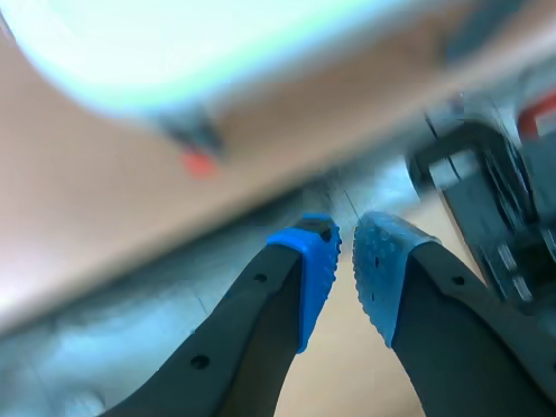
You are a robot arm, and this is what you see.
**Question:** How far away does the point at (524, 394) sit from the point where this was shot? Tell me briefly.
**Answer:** 62 millimeters or so.

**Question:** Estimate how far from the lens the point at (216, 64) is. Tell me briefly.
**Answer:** Somewhere near 187 millimeters.

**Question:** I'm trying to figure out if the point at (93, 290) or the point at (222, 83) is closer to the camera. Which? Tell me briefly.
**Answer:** The point at (222, 83), it seems.

